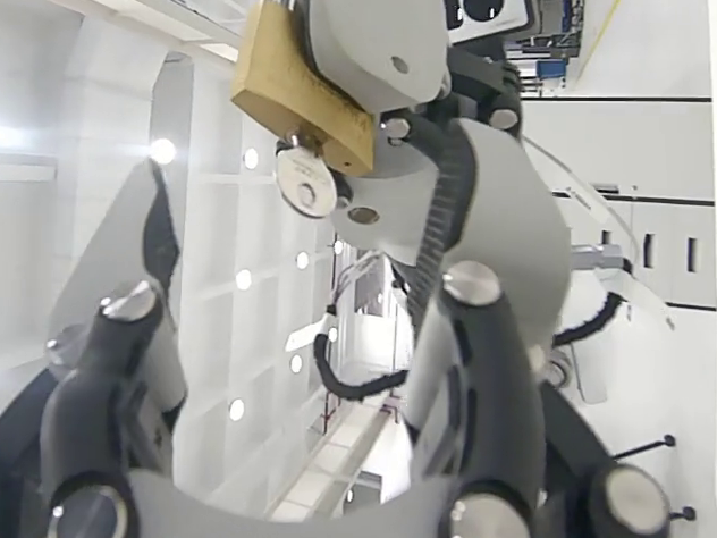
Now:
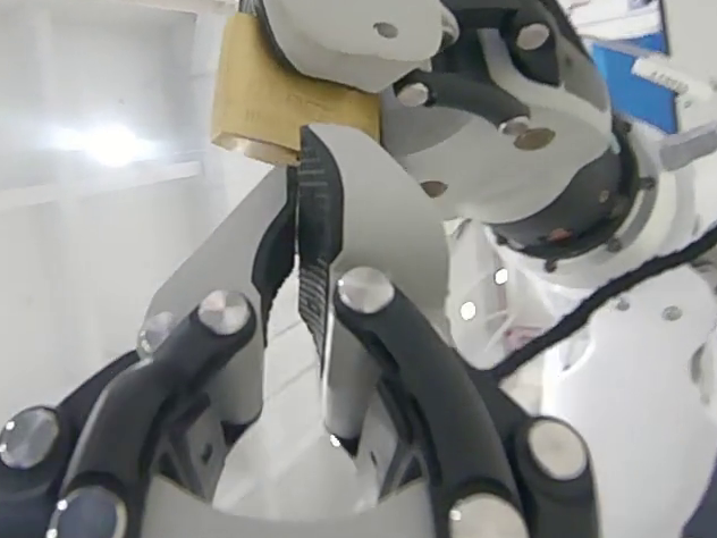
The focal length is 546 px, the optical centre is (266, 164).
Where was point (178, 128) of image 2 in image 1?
[41, 127]
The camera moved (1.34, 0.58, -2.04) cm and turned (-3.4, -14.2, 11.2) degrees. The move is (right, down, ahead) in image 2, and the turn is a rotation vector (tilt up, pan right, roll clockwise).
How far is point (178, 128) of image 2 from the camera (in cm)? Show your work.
Same point in image 1: (41, 127)
Lens distortion: small
Without the rotation = (41, 127) rotated by (3.4, 14.2, -11.2) degrees = (180, 127)
Disparity in x = 180 - 178 = 2 px, too small to triangulate
Depth ~ 402.3 cm
